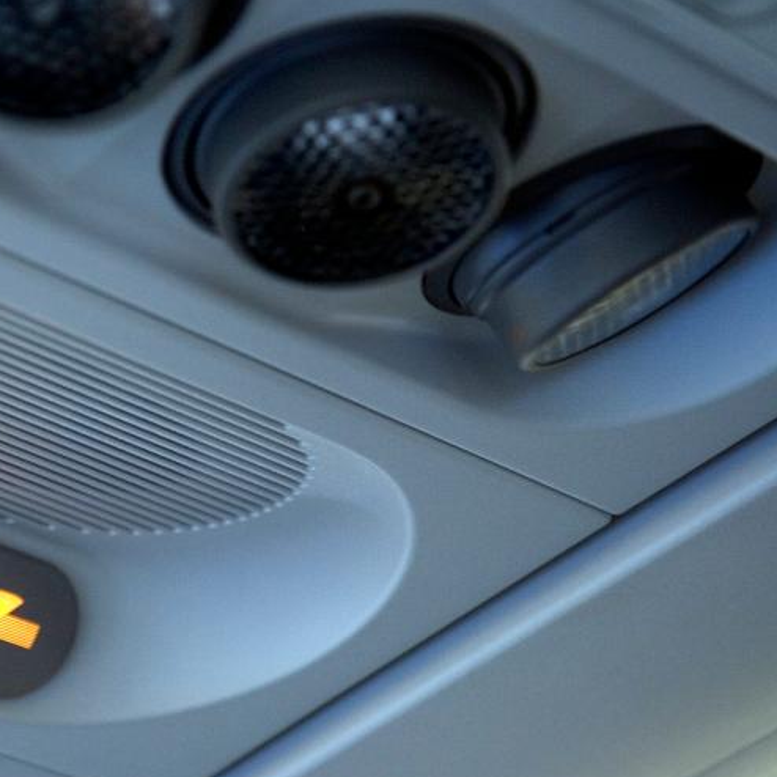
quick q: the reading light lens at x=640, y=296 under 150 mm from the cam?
no
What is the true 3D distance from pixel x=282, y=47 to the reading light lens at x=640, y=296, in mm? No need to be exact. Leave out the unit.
70
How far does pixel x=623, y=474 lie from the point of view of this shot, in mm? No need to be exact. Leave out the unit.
347
